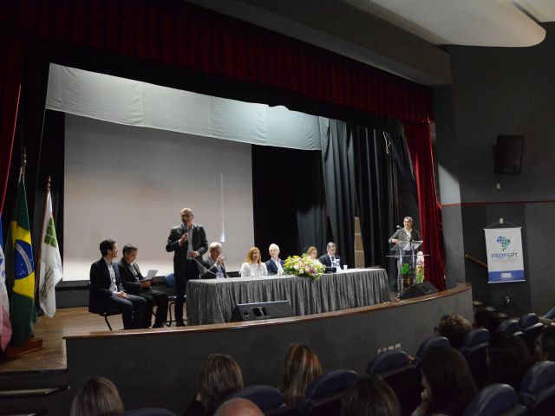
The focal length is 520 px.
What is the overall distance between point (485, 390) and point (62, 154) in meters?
6.89

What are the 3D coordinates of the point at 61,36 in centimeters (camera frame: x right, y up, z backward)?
(-183, 145, -438)

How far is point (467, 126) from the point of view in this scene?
26.7 ft

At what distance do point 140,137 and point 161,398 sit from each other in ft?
17.6

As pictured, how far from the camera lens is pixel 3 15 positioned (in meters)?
4.07

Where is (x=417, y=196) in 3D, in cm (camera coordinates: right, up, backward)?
(220, 18, -812)

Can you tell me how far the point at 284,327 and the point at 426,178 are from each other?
476cm

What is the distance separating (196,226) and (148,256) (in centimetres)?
230

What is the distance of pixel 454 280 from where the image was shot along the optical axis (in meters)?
7.93

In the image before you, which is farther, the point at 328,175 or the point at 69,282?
the point at 328,175

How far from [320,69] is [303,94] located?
0.48 meters

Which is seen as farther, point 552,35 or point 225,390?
point 552,35

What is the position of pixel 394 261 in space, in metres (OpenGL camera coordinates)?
(2.23, -1.02, -9.91)

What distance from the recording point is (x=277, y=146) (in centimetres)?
869

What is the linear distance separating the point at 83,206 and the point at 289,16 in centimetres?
413

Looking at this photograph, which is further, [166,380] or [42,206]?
[42,206]

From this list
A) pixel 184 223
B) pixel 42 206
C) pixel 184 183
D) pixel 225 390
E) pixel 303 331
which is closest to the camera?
pixel 225 390

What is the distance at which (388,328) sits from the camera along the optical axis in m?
4.90

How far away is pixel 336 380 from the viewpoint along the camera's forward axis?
2260 mm

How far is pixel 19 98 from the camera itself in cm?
426

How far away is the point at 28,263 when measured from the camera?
13.8ft

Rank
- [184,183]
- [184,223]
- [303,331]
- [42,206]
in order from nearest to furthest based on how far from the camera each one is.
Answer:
[303,331], [184,223], [42,206], [184,183]

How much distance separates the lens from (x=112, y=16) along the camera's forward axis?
4.69m
